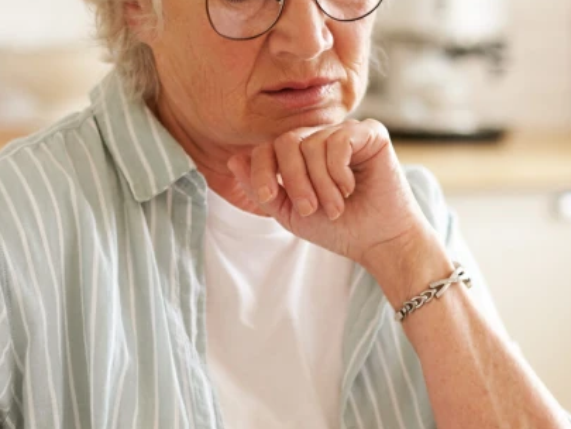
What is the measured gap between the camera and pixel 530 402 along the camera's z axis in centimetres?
126

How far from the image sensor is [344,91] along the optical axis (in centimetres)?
140

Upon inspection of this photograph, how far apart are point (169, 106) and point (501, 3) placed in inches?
70.2

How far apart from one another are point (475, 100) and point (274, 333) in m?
2.11

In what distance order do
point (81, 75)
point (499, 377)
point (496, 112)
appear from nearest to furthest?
point (499, 377), point (81, 75), point (496, 112)

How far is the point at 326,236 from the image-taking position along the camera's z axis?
1331mm

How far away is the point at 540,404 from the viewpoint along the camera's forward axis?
1261 mm

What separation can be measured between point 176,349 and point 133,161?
17cm

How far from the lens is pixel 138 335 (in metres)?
1.29

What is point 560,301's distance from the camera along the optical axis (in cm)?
276

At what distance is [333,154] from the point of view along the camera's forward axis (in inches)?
51.0

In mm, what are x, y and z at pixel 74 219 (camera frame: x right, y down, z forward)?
(-172, 4, 1274)

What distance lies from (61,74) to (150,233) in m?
1.41

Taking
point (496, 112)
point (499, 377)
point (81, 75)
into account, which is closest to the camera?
point (499, 377)

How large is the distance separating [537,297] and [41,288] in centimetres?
163

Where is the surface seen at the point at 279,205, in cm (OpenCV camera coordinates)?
(0, -1, 133)

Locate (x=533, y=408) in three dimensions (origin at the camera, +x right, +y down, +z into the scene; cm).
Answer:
(20, 16, 126)

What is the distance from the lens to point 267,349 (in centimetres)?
138

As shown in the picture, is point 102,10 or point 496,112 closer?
point 102,10

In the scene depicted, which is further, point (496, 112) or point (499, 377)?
point (496, 112)

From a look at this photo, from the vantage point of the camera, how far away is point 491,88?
3.44m

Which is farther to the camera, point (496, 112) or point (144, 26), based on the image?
point (496, 112)

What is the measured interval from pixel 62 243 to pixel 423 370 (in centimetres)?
31
